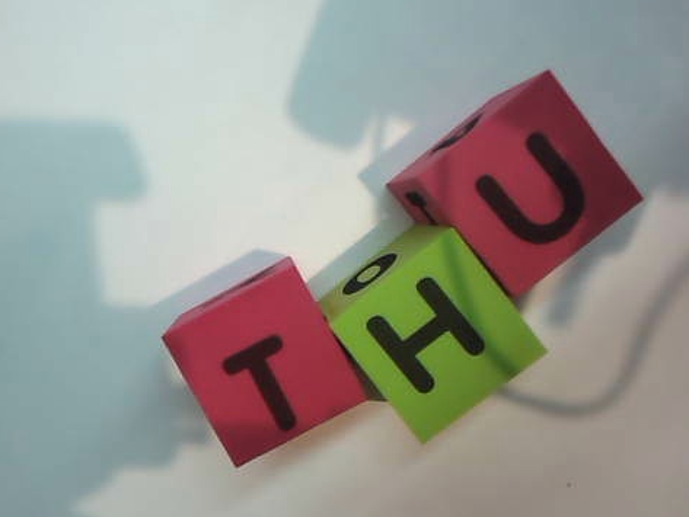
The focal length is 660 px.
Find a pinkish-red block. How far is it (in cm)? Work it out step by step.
Pixel: (526, 181)
Edges: (461, 233), (591, 129)
Span in the image = √((591 − 461)² + (233 − 129)²) = 166 px
True span ≈ 5.0 cm
Depth = focal length × true span ÷ span in the image = 660 × 5.0 ÷ 166 = 19.9 cm
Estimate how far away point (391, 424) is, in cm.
26.8
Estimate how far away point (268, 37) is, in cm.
25.1
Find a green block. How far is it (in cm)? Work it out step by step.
Pixel: (423, 318)
Edges: (367, 373), (491, 280)
Span in the image = √((491 − 367)² + (373 − 280)²) = 155 px
True span ≈ 4.9 cm
Depth = focal length × true span ÷ span in the image = 660 × 4.9 ÷ 155 = 20.9 cm
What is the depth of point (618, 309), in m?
0.26
